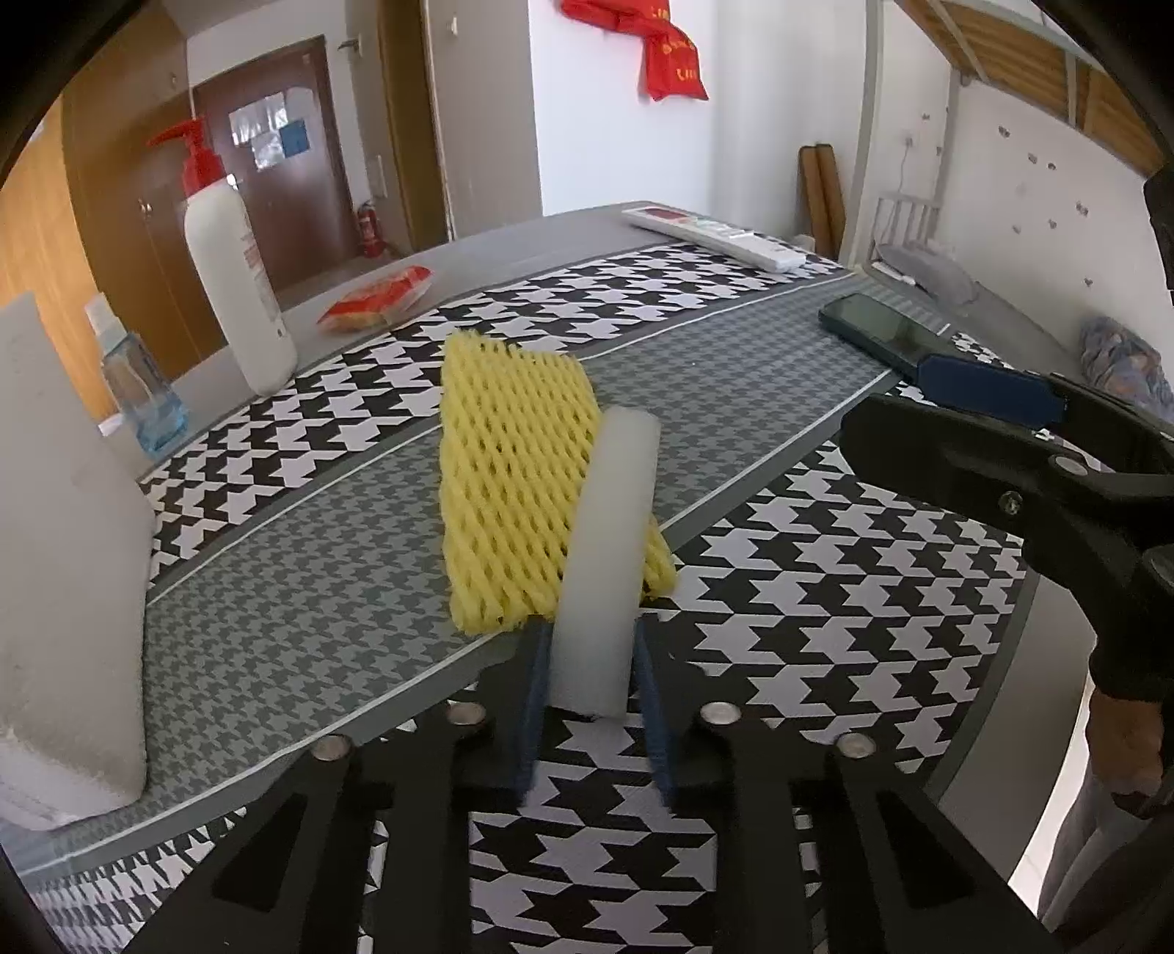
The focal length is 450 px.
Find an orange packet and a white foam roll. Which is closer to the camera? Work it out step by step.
Orange packet: pixel (378, 296), depth ≈ 25.8 cm
White foam roll: pixel (608, 551), depth ≈ 12.7 cm
Comparison: 12.7 < 25.8
Answer: white foam roll
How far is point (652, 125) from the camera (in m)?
1.040
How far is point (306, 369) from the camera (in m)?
0.246
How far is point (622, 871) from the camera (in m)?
0.087
